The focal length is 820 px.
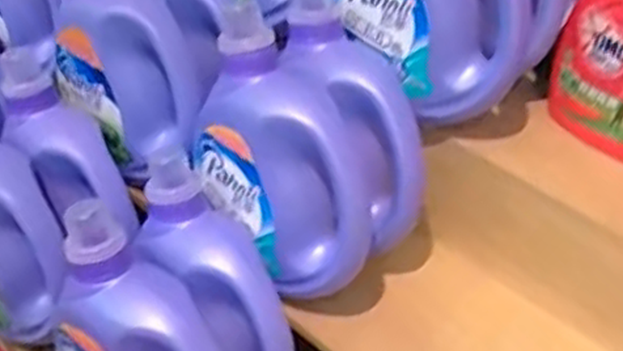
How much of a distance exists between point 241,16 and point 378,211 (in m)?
0.24

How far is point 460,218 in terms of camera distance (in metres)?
0.93

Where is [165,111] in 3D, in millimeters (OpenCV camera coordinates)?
(-170, -74, 951)

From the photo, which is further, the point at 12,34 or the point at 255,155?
the point at 12,34

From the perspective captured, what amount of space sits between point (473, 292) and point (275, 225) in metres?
0.26

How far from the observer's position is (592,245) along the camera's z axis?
846mm

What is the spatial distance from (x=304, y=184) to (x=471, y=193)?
0.21 meters

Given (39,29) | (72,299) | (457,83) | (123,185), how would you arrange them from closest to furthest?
(72,299)
(457,83)
(123,185)
(39,29)

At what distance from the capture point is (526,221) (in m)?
0.88

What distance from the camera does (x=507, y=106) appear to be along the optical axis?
3.193 feet

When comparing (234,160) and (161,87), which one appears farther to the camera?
(161,87)

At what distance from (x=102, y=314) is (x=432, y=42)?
0.43 m

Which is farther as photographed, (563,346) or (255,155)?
(563,346)

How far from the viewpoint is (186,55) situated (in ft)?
3.03

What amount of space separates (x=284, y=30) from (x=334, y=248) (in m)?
0.27

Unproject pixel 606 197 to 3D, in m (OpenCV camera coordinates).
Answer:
(0.306, 0.022, 0.845)

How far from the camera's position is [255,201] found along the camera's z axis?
824 millimetres

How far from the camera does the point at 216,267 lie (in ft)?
2.66

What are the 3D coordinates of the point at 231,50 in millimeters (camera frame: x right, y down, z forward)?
(-80, -123, 809)

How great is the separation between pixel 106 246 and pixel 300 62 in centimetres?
26.5

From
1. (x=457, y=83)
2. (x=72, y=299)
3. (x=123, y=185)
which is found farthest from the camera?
(x=123, y=185)

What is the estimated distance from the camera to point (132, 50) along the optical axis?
2.985ft

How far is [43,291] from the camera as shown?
910 mm
